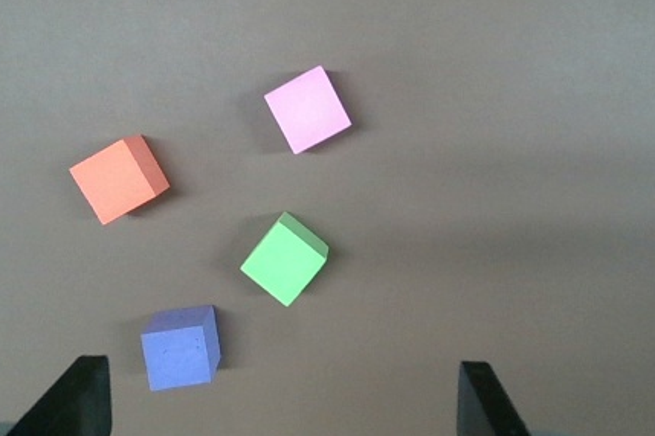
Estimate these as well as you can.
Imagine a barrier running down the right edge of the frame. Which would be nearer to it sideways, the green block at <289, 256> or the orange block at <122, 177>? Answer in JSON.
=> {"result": "the green block"}
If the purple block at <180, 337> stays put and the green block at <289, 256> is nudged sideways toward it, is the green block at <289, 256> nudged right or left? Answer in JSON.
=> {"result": "left"}
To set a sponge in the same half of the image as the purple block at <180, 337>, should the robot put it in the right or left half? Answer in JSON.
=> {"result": "left"}
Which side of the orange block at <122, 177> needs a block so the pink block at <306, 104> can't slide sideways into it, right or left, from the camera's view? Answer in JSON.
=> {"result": "right"}
